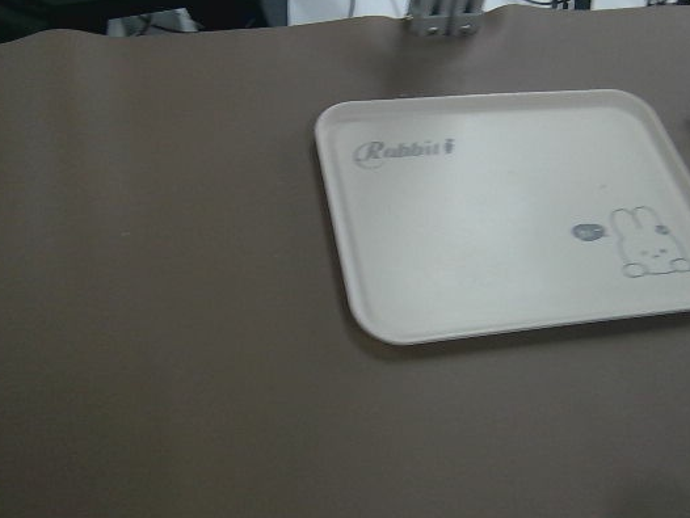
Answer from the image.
From where this photo was taken, how far away is the spot at (169, 133), in m?
Answer: about 0.499 m
Depth to the spot at (572, 257), please. Use m.
Answer: about 0.468 m
how much further is the spot at (293, 55) than the spot at (202, 335) from the cam
Use m.
Answer: about 0.141 m
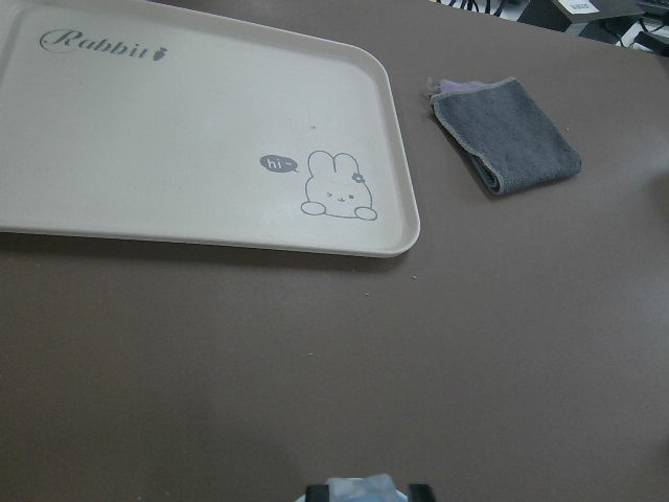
From where this photo was taken, how far away is the spot at (610, 383), in m?
Answer: about 0.362 m
Depth to the spot at (206, 54), please. Use m.
Answer: about 0.397 m
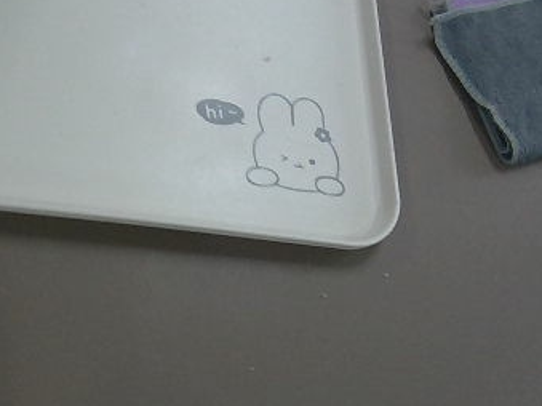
From where this photo was taken, how far away is the spot at (414, 240), in m?
Answer: about 0.440 m
Depth to the spot at (286, 243), please. Use m.
Answer: about 0.409 m
